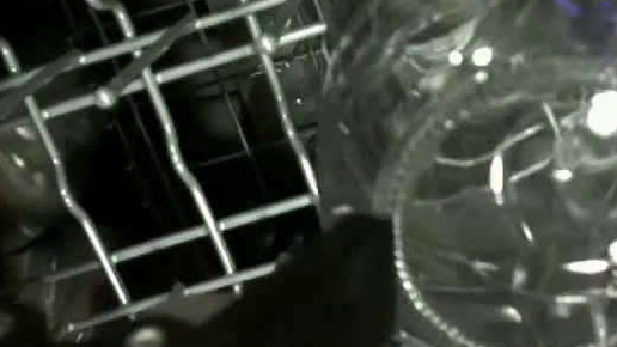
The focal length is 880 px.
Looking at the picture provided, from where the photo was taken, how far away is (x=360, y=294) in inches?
4.85

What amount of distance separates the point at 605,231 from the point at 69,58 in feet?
0.682

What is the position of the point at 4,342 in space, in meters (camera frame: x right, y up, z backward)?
(-0.034, -0.019, -0.106)

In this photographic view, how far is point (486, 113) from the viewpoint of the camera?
13.8 cm

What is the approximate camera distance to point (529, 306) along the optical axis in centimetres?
14.6

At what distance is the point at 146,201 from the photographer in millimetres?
685

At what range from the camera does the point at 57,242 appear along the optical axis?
642 millimetres

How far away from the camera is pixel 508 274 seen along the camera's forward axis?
0.481ft

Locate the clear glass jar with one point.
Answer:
(562,174)

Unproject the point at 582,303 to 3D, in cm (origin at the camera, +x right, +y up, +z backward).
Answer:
(4.6, -2.2, -14.4)

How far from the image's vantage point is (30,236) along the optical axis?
0.642m

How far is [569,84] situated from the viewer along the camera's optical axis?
13.5cm

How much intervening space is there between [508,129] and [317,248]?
0.037 meters
